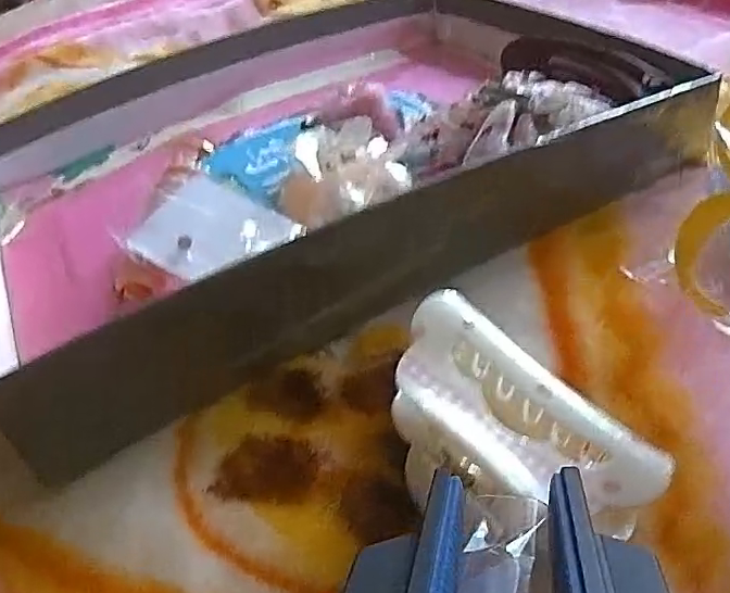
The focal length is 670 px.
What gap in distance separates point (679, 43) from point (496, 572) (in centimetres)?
40.8

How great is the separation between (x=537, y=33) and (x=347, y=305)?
0.231 meters

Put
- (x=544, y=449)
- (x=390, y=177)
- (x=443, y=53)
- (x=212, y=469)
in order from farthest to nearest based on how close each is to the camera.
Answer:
(x=443, y=53) → (x=390, y=177) → (x=212, y=469) → (x=544, y=449)

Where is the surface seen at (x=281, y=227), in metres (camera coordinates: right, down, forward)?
(-0.028, -0.023, 0.225)

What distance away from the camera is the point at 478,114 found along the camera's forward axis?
0.262m

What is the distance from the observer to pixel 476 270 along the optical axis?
0.223 metres

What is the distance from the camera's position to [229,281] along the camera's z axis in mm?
174

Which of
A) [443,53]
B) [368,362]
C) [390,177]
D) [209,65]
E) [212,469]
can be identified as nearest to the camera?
[212,469]

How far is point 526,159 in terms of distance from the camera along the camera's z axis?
0.209 metres

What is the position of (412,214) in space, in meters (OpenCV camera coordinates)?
(0.014, -0.024, 0.196)

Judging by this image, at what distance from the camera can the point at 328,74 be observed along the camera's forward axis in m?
0.384

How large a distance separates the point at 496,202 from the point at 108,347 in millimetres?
127

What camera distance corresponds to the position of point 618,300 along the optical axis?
0.205 metres

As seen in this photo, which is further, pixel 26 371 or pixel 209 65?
pixel 209 65

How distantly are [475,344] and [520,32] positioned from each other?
0.863ft

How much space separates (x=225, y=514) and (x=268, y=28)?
0.303 meters

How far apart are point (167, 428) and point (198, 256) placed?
0.058 metres

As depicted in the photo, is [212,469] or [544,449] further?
[212,469]

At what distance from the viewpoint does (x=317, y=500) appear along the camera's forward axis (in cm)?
16.1

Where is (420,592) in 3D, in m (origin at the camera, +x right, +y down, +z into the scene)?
(0.006, 0.039, 0.083)

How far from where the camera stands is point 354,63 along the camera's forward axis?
392 mm

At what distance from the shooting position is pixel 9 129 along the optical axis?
31.8cm
